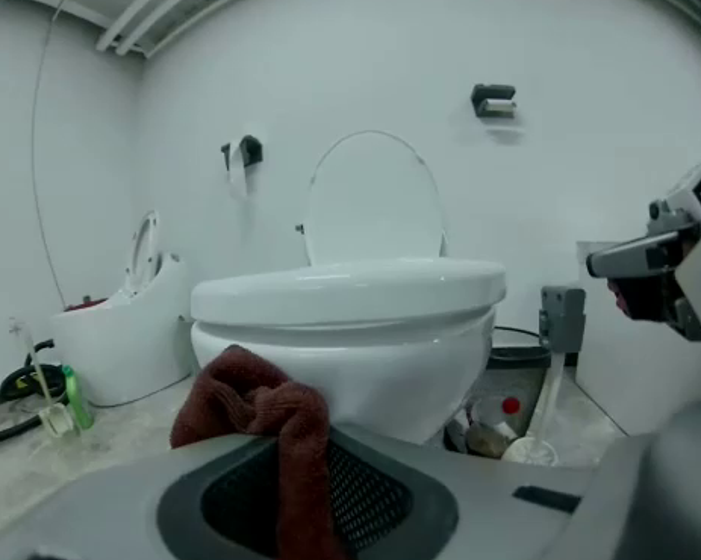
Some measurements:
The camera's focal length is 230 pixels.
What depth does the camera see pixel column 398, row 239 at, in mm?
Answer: 574 mm
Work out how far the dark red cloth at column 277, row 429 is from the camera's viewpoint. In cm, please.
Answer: 8.2 cm
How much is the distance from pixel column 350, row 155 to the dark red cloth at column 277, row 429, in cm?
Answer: 70.9 cm
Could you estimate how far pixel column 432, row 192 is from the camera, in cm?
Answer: 57.1 cm
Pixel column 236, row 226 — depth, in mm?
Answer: 1083 mm
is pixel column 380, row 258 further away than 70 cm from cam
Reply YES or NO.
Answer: NO
